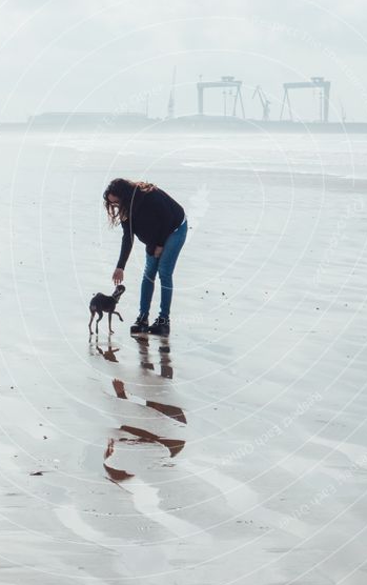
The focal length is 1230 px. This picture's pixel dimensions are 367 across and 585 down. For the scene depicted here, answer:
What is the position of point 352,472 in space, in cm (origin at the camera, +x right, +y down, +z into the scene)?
(114, 121, 833)

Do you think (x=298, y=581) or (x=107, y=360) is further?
(x=107, y=360)

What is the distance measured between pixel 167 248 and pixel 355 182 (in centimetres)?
2936

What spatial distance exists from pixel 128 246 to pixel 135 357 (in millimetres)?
1571

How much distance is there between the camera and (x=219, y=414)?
9.92m

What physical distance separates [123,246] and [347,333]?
2.63 m

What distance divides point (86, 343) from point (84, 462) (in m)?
4.48

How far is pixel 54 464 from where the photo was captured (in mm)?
8400

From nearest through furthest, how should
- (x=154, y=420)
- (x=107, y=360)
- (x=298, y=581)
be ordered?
(x=298, y=581) < (x=154, y=420) < (x=107, y=360)

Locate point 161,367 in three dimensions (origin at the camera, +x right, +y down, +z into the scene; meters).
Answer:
(-0.21, 0.72, 11.83)

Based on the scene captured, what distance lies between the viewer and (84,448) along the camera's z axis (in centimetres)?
879

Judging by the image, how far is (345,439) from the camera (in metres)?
9.22

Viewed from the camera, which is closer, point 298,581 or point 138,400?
point 298,581

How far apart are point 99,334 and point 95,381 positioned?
8.21 ft

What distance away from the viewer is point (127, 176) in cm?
4268

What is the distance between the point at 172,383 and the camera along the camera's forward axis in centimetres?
1110

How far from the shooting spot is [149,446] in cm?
888

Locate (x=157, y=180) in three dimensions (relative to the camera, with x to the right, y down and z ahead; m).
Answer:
(-0.90, -3.82, 41.92)

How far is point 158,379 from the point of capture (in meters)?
11.3

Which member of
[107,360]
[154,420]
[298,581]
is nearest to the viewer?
[298,581]

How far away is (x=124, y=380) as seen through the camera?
36.7 feet

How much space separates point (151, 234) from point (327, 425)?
14.6 feet
